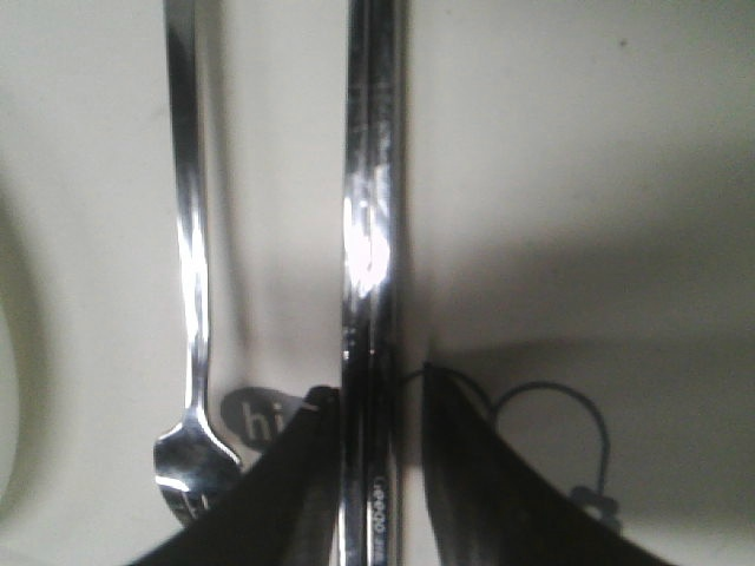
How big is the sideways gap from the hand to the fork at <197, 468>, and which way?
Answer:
4.3 cm to the left.
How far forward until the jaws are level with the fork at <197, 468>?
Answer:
1.0 cm.
